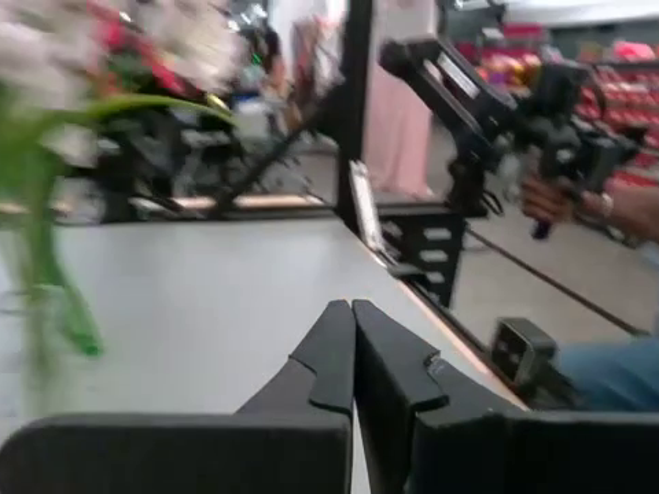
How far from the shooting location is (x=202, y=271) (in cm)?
56.1

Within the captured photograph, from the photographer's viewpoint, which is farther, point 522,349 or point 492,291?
point 492,291

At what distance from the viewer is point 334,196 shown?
0.776 metres

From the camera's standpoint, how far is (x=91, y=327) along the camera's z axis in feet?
1.403

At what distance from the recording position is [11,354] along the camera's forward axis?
0.378 m

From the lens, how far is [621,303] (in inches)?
102.63

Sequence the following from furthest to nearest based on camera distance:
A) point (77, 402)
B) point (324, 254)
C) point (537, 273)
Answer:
point (537, 273) > point (324, 254) > point (77, 402)

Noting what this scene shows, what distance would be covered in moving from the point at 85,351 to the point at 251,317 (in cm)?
15.9

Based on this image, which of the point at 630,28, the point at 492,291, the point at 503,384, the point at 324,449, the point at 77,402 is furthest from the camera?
the point at 630,28

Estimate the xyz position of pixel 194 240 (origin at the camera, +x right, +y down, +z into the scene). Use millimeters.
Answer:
(-201, -9, 652)

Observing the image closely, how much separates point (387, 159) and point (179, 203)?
4117 mm

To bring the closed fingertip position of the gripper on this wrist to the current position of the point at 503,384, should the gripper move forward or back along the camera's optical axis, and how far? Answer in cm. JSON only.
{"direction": "forward", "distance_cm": 28.2}

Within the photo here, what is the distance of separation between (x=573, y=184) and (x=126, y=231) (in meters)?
0.620

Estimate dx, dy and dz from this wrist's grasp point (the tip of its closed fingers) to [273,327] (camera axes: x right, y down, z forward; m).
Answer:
(-0.063, 0.062, 0.343)

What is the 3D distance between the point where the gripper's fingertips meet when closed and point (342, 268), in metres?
0.491

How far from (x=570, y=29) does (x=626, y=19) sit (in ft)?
1.595

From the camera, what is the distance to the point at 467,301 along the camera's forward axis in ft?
8.078

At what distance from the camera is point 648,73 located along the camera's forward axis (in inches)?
121.91

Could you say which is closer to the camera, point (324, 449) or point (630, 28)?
point (324, 449)

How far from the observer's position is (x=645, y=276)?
9.928 ft

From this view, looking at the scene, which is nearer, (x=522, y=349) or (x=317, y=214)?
(x=522, y=349)

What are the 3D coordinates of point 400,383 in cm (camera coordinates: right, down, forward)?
(1.1, 2.1, 6.8)

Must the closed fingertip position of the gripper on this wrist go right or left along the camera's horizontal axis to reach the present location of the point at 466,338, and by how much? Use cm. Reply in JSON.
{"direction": "right", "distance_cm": 13.4}

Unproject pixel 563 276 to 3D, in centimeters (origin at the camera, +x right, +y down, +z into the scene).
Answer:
(150.7, 19.1, 292.7)

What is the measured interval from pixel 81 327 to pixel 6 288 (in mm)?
174

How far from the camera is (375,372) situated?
0.264 feet

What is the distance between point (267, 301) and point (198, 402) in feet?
0.567
